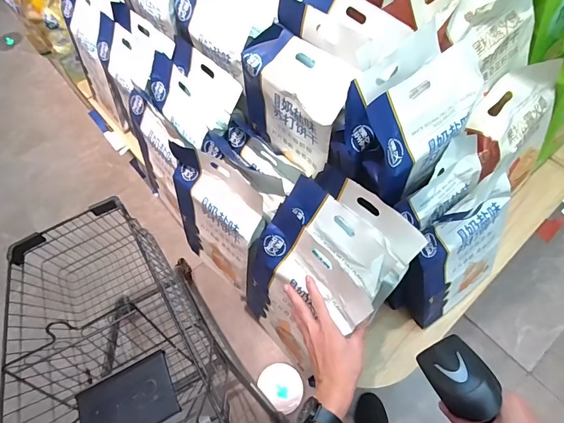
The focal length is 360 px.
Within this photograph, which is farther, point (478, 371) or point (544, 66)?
point (544, 66)

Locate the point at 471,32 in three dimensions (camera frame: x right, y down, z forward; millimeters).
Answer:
(331, -313, 632)

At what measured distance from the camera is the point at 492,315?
1.406m

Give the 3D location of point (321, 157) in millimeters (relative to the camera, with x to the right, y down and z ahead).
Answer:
(67, -92, 613)

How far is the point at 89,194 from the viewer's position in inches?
74.44

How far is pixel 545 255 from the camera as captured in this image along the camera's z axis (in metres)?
1.527

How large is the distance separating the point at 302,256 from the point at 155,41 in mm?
614

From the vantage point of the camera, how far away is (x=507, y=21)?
2.194 ft

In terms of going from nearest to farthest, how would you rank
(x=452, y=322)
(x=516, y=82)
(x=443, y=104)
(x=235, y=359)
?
1. (x=443, y=104)
2. (x=516, y=82)
3. (x=452, y=322)
4. (x=235, y=359)

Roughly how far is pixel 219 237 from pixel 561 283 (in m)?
1.523

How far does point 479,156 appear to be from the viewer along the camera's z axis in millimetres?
655

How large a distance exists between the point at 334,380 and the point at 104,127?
1.029 metres

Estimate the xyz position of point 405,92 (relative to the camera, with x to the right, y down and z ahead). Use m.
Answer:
(0.173, -0.166, 0.504)

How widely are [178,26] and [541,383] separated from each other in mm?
1650

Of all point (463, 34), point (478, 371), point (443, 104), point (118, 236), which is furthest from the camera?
point (118, 236)

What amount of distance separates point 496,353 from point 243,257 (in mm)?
1224

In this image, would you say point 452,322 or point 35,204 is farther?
point 35,204

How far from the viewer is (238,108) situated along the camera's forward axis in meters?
0.741

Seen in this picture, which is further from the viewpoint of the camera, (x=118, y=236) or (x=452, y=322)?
(x=118, y=236)

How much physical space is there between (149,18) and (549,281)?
173.3 centimetres

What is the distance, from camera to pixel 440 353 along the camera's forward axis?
473 mm

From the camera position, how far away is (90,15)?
0.905 meters

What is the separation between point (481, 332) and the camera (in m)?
1.399
